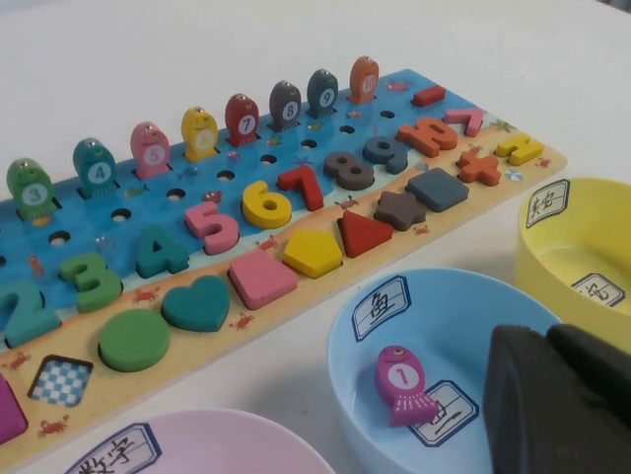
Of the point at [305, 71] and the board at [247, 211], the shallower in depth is the board at [247, 211].
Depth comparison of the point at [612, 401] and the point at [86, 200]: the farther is the point at [86, 200].
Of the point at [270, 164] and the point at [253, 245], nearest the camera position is the point at [253, 245].
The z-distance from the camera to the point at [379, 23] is 660 mm.
